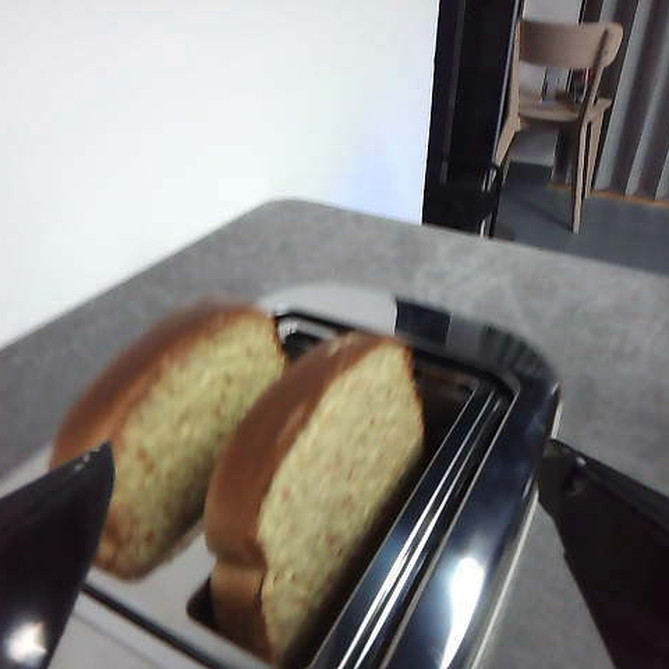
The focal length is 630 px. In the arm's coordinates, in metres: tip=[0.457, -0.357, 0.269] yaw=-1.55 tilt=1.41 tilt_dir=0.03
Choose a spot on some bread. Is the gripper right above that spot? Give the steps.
Bread: pixel (311, 466)
Spot straight below the gripper: (335, 651)
Gap right in the picture ≈ -0.006 m
Gap up in the picture ≈ 0.037 m
Picture right, in the arm's axes = (cos(yaw), sin(yaw)) = (cos(-1.55), sin(-1.55)) = (0.021, -1.000)
Picture up, in the arm's axes = (-sin(yaw), cos(yaw)) = (1.000, 0.021)
Move = gap right × picture right + gap up × picture up = -0.006 × (0.021, -1.000) + 0.037 × (1.000, 0.021) = (0.037, 0.007) m
Target = tip + move = (0.457, -0.357) + (0.037, 0.007) = (0.494, -0.350) m
Length of the move = √(0.037² + 0.007²) = 0.038 m
Lined up (within 0.02 m)? 0.038 ≥ 0.02, so no
